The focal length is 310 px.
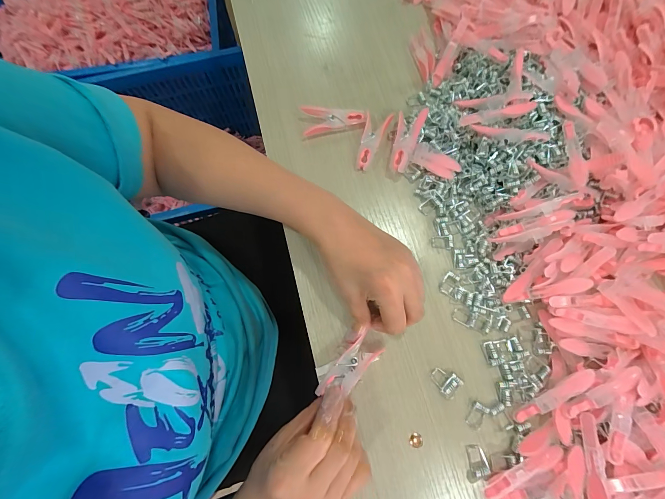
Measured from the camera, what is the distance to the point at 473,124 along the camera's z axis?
1.132 ft

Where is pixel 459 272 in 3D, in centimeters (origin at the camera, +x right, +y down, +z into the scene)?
(13.6, 2.4, 32.7)

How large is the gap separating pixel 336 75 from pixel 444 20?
164 millimetres

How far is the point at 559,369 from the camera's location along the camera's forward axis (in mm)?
298

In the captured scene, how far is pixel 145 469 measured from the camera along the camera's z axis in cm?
18.2

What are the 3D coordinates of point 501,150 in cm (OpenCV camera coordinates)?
(18.9, -11.1, 34.1)

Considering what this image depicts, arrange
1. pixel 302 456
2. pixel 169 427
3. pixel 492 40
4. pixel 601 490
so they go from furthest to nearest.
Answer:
1. pixel 492 40
2. pixel 601 490
3. pixel 302 456
4. pixel 169 427

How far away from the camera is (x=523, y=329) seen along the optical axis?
0.315m

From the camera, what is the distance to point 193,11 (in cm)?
80.5

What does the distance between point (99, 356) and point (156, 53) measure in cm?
88.3

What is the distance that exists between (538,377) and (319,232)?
0.253m

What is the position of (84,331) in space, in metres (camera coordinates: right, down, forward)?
(-0.144, 0.047, 0.177)

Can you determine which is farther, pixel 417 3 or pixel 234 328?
pixel 417 3

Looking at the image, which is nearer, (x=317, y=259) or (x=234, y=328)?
(x=317, y=259)

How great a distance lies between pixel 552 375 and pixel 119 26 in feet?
3.639

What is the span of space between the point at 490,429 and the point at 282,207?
0.926ft

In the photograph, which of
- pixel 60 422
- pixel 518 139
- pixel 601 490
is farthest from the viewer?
pixel 518 139

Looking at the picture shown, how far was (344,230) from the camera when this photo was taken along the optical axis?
0.265m

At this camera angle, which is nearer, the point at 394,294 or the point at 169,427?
the point at 169,427

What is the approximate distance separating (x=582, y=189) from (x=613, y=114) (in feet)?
0.351

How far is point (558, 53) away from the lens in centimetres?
36.3

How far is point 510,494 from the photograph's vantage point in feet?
0.866

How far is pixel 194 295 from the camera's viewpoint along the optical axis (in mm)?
244
